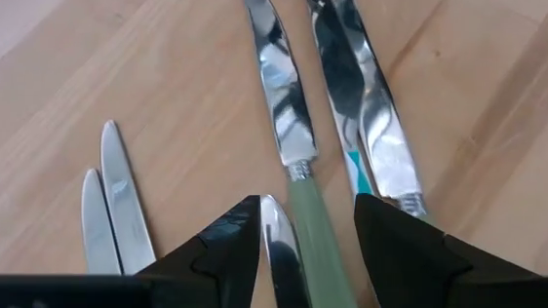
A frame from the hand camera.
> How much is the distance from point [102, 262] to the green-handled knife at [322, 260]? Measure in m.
0.094 metres.
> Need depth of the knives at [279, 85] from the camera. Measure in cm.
15.7 centimetres.
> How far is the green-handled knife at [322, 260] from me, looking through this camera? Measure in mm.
128 millimetres.
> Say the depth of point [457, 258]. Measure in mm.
61 millimetres.
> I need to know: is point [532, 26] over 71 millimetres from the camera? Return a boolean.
True
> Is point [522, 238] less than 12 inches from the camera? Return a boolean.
True
